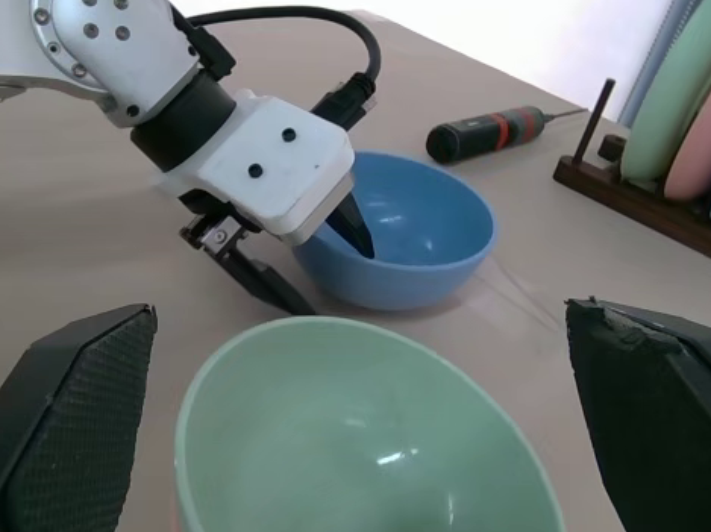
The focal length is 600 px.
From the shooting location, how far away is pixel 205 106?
0.255 metres

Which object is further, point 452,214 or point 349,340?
point 452,214

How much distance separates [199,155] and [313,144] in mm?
52

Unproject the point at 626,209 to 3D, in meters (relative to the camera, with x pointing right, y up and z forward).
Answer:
(0.230, 0.048, 0.527)

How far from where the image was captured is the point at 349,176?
0.848 feet

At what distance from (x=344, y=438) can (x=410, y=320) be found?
109mm

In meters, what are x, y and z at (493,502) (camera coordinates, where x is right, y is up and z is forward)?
(0.050, -0.087, 0.225)

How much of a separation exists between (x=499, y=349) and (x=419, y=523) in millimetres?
136

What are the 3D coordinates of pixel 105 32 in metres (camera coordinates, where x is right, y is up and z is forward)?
(-0.098, 0.092, 0.226)

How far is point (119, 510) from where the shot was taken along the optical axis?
0.082 meters

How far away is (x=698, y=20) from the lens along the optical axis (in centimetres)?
45.1

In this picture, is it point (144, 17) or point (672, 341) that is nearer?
point (672, 341)

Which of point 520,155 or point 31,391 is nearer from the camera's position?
point 31,391

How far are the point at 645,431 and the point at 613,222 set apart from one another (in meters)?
0.475

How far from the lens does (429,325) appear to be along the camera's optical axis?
353mm

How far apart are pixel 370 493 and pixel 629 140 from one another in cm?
40.1

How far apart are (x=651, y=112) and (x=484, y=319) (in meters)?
0.250

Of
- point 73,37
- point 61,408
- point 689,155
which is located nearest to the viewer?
point 61,408

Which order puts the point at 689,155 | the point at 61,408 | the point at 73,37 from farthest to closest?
the point at 689,155 → the point at 73,37 → the point at 61,408

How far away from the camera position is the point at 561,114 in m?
0.720

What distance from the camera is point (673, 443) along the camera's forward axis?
73 mm

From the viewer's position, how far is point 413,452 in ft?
0.834

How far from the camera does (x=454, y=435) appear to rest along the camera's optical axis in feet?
0.805
